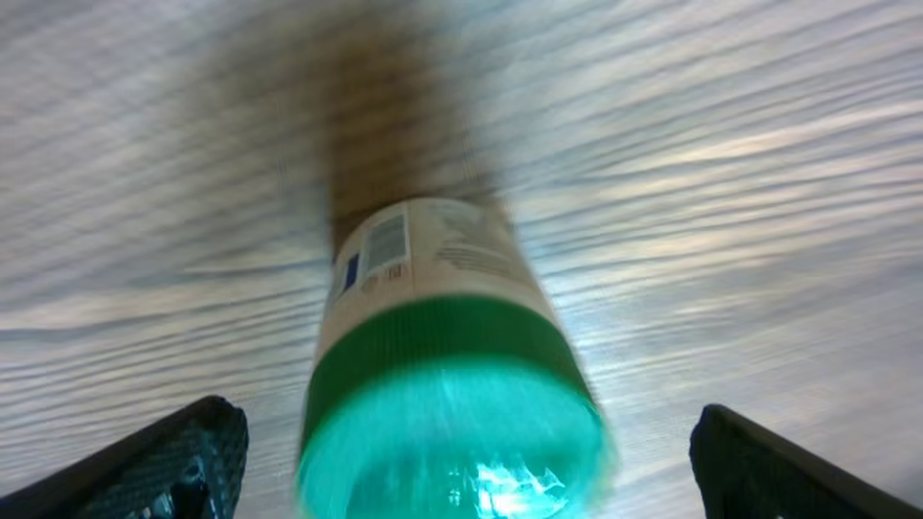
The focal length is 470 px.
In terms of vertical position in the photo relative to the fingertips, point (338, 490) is further down.
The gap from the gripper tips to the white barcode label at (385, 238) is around 60 mm.
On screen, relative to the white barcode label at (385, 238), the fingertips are lower.
